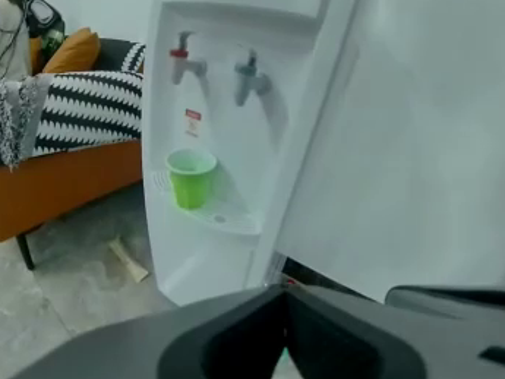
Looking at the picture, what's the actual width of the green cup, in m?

Approx. 0.058 meters

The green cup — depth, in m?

Approx. 0.290 meters

